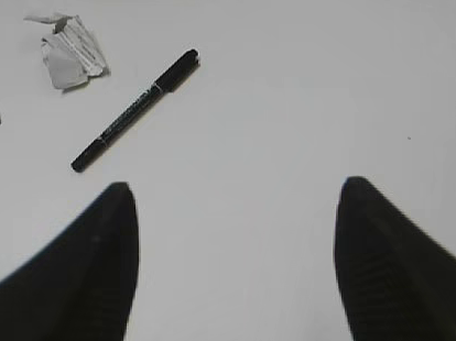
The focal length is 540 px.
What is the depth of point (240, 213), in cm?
36.7
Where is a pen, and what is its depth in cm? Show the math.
Pixel: (136, 109)
Edge pixels: (74, 170), (197, 55)
Apparent size = √((197 − 74)² + (170 − 55)²) = 168 px
True size ≈ 13.4 cm
Depth = focal length × true size / apparent size = 540 × 13.4 / 168 = 43.1 cm
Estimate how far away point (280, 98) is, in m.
0.429
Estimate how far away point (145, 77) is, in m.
0.440
